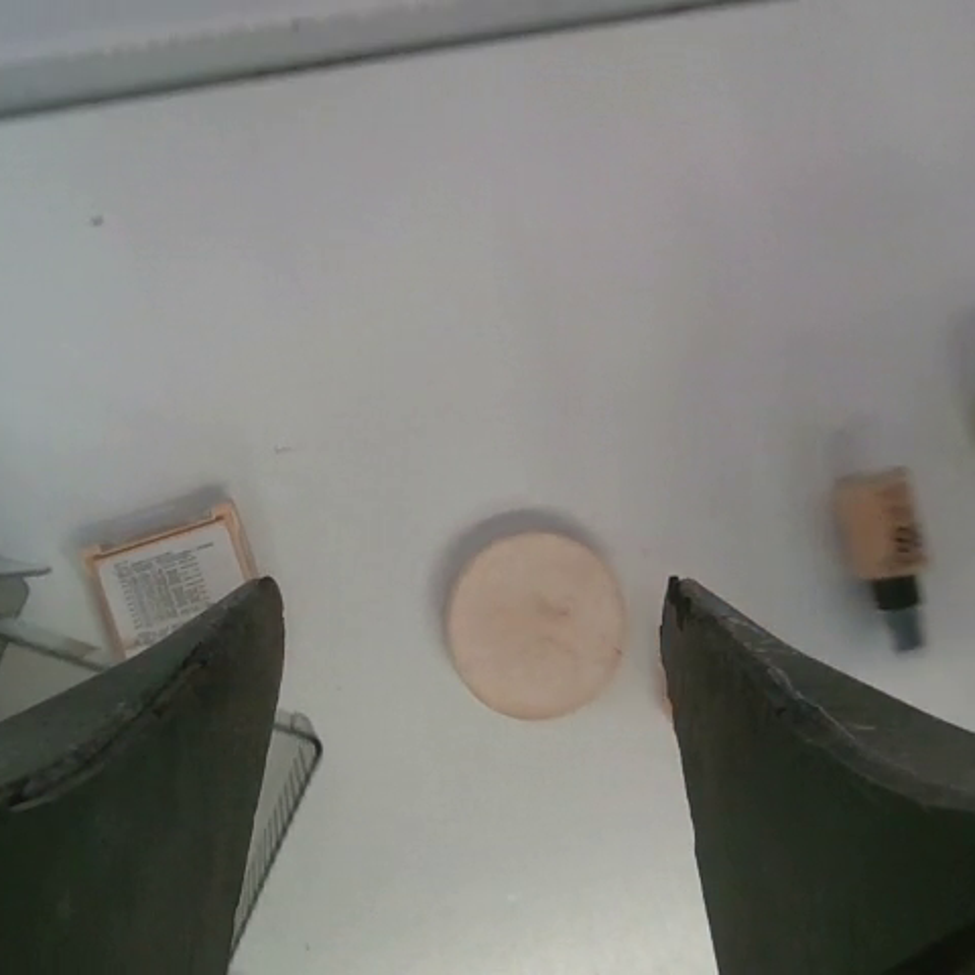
### If an object sitting exactly at the photo's centre swapped places with the tan bottle located at column 872, row 496, which way would the tan bottle located at column 872, row 496 move, left or right?
left

### From the camera's view, which side of the tan bottle located at column 872, row 496 should you push, right or left, to slide it toward the round peach powder disc?
right

